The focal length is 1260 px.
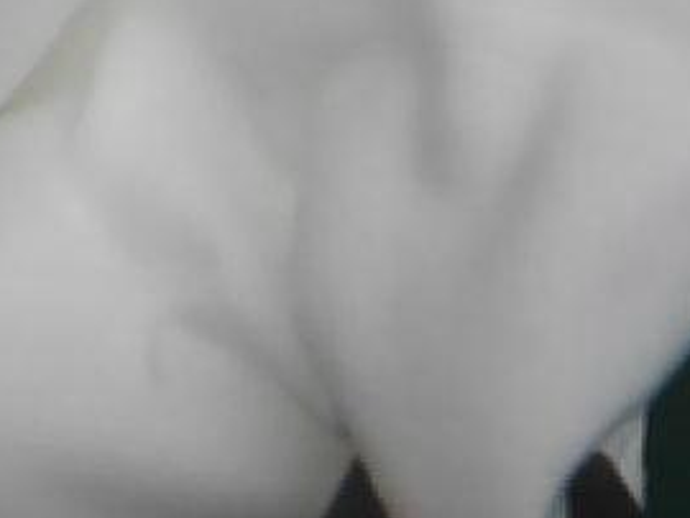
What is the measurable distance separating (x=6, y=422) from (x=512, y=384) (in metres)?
0.07

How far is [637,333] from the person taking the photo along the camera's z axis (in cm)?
11.1

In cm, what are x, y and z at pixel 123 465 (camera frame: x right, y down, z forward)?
(-2.5, 2.3, 14.6)

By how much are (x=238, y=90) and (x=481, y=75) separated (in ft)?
0.12

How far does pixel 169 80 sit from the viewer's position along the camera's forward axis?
6.19 inches

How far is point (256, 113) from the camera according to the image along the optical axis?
0.15 meters

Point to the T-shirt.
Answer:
(284, 172)

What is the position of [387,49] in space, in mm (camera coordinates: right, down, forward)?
(5, -23, 137)

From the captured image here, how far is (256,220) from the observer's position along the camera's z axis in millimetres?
147

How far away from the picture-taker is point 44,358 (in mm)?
152

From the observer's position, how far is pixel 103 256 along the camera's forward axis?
0.508 ft

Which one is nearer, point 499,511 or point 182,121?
point 499,511

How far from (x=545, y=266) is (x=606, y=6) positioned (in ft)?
0.10

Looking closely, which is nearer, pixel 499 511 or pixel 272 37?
pixel 499 511

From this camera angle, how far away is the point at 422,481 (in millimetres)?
107

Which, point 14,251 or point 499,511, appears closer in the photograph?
point 499,511

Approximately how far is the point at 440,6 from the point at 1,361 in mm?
67

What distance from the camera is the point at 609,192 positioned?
115 millimetres
